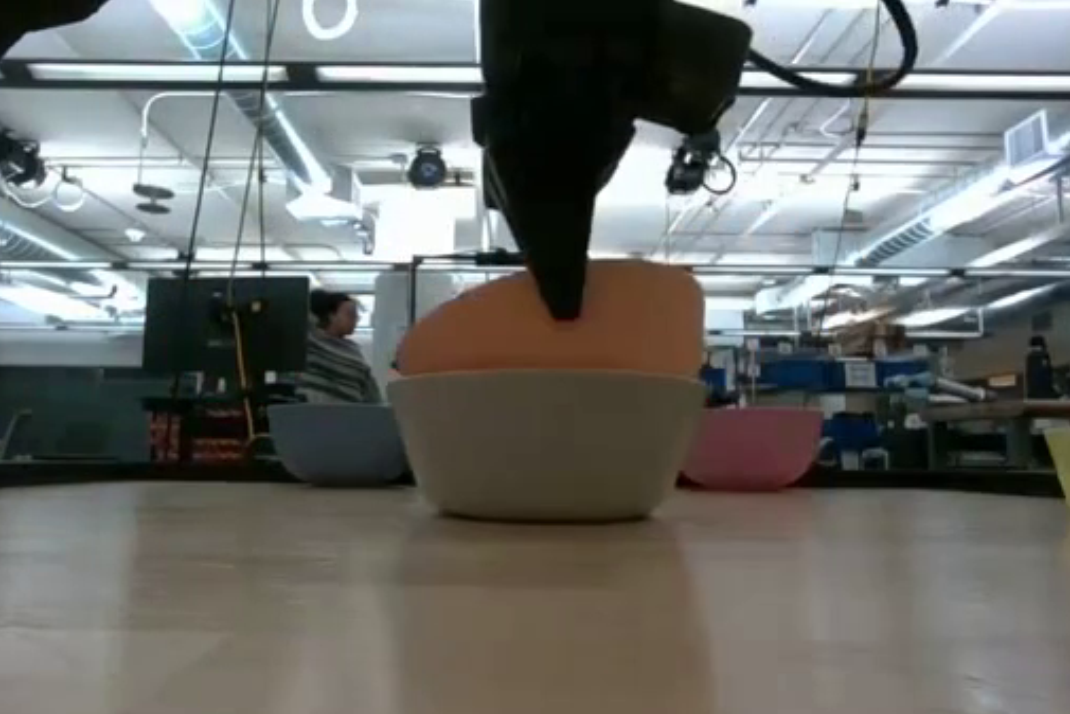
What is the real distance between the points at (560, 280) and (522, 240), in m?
0.024
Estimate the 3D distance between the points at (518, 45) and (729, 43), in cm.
11.7
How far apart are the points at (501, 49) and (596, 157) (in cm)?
7.6
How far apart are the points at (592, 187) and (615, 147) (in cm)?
1.8
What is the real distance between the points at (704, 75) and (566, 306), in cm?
10.8
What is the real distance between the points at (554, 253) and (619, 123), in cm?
5.6
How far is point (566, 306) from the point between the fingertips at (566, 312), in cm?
0.6
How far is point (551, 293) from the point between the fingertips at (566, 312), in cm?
1.2
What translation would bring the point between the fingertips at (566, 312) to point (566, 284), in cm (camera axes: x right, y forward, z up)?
-0.1, -0.8, 1.1
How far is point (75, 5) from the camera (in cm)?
38.0
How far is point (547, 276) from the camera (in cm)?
29.0
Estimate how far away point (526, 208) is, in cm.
28.2
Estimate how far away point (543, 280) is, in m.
0.290
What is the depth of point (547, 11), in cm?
20.8
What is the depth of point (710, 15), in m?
0.281
